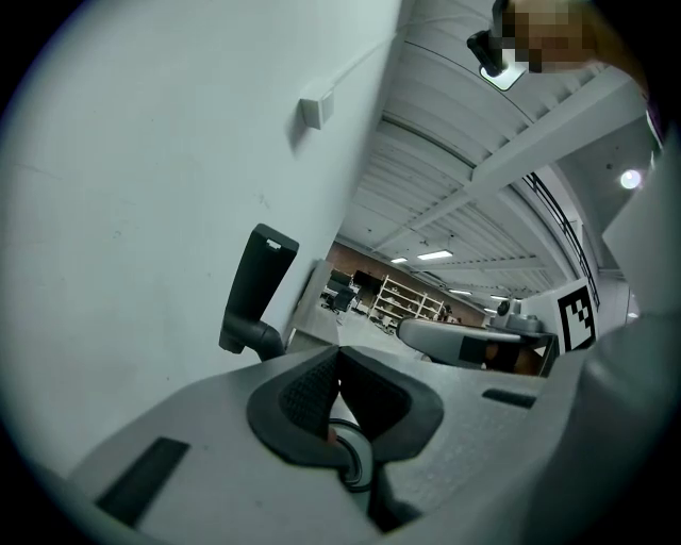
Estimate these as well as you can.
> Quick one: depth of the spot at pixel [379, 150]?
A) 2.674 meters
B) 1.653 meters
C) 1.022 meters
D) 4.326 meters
B)
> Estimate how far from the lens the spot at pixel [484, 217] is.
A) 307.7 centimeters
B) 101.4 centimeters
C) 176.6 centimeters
C)
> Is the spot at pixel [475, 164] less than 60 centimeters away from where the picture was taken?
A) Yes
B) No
B)
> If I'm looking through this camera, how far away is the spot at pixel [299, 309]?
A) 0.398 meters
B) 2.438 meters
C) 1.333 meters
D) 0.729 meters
C)
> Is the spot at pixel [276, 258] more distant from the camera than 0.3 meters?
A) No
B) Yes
A)
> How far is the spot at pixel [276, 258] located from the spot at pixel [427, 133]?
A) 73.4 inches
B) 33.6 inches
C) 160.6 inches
A)
